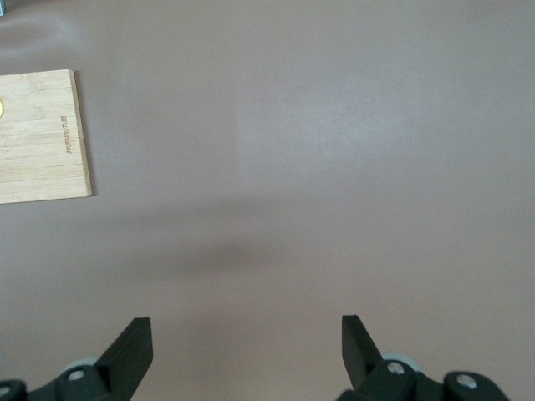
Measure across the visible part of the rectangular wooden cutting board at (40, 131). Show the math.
Physical span ~ 23.4 cm
Endpoints: (36, 73), (45, 198)
Span in pixels = sqrt((45 - 36)**2 + (198 - 73)**2) = 125 px
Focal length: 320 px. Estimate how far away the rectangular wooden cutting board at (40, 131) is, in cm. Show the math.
Depth = focal length * physical span / span in pixels = 320 * 23.4 / 125 = 59.9 cm
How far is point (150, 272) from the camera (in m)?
0.650
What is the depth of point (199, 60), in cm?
59.2
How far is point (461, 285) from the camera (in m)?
0.621
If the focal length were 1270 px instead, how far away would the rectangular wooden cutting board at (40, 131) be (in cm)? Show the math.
Depth = focal length * physical span / span in pixels = 1270 * 23.4 / 125 = 237.7 cm
